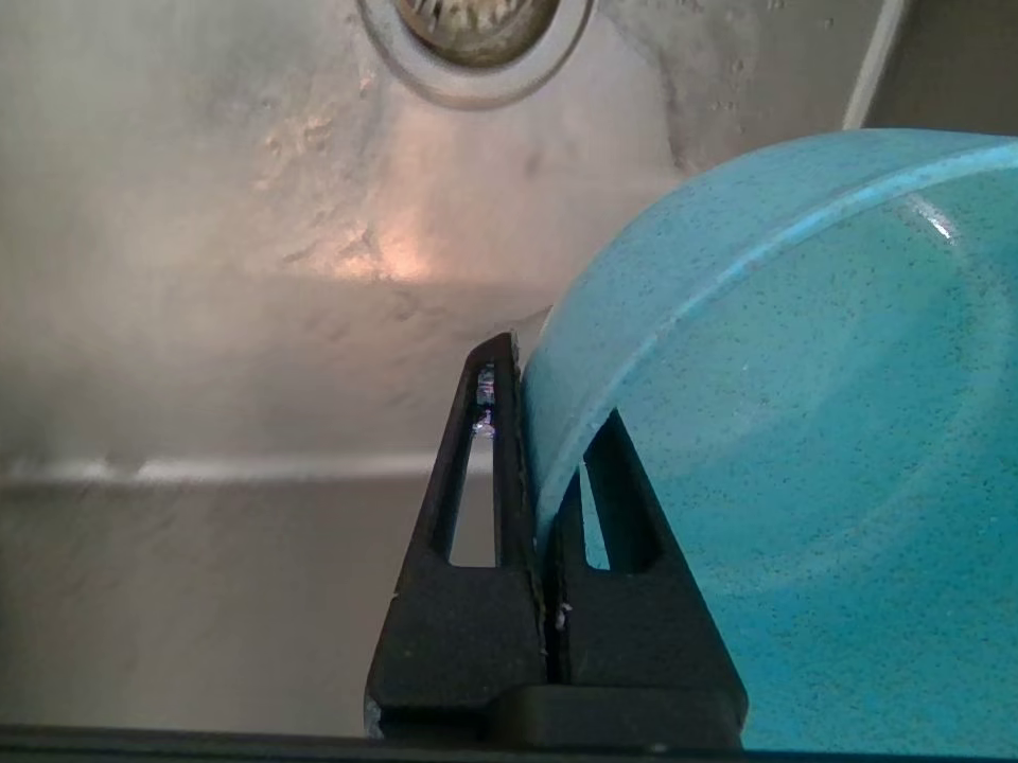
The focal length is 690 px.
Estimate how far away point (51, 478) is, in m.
0.364
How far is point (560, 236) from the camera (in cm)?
39.9
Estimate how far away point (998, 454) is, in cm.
16.5
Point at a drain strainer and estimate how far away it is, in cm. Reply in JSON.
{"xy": [473, 51], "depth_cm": 34.7}
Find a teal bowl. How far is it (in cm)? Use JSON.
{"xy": [845, 324], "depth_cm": 16.5}
